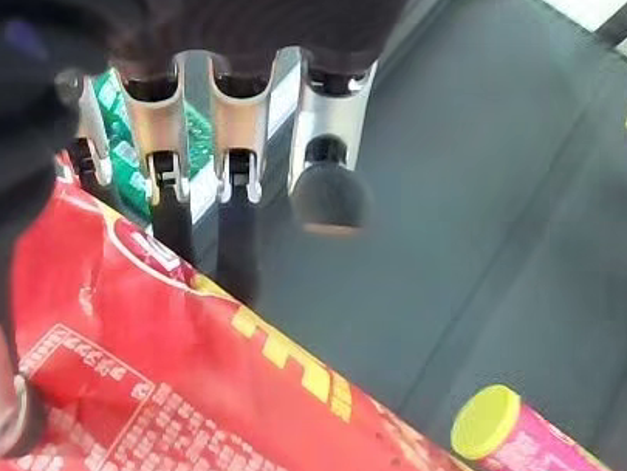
Quick one: depth of the spot at pixel (404, 58)? 63.4 cm
Can you measure the spot at pixel (565, 326) to the spot at pixel (404, 58)? 36.2 cm
Which is nearest the camera out of the spot at pixel (222, 101) and the spot at pixel (482, 264)? the spot at pixel (222, 101)
Which one is less deep in the scene, the spot at pixel (565, 326) or the spot at pixel (341, 110)? the spot at pixel (341, 110)
Tell me if the spot at pixel (369, 448) is beyond 4.7 cm from the camera. yes
How far from the spot at pixel (369, 448) is the spot at pixel (212, 395)? 3.6 cm
How far away from the viewer does the spot at pixel (212, 395) sit? 10.8 cm
